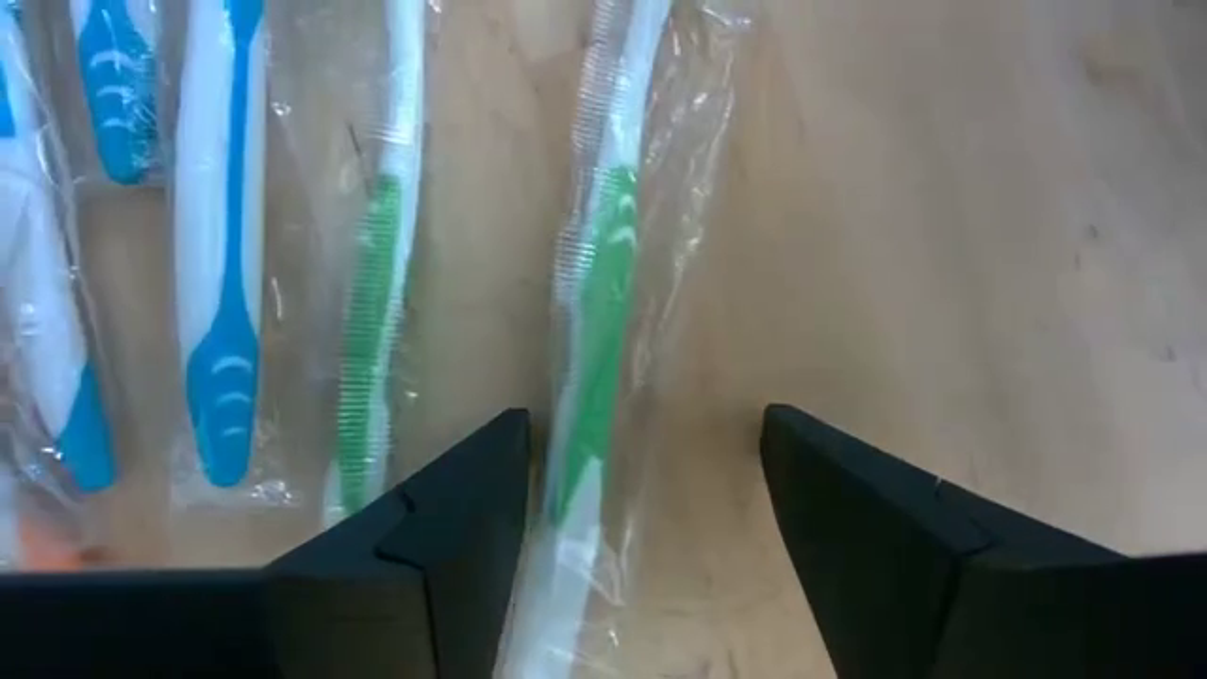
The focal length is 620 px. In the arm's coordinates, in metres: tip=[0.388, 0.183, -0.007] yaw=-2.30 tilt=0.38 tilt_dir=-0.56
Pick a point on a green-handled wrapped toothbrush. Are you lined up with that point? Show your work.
Green-handled wrapped toothbrush: at (602, 359)
Going straight down, the gripper lands at: (659, 438)
Offset right in the image ≈ -0.009 m
Offset up in the image ≈ 0.015 m
Image right, in the arm's axes = (cos(yaw), sin(yaw)) = (cos(-2.30), sin(-2.30)) = (-0.666, -0.746)
Image up, in the arm's axes = (-sin(yaw), cos(yaw)) = (0.746, -0.666)
Move = offset right × image right + offset up × image up = -0.009 × (-0.666, -0.746) + 0.015 × (0.746, -0.666) = (0.017, -0.003) m
Goal = tip + move = (0.388, 0.183) + (0.017, -0.003) = (0.405, 0.180) m
Distance to move = √(0.017² + (-0.003)²) = 0.017 m
Lined up (within 0.02 m)? 0.017 < 0.02, so yes
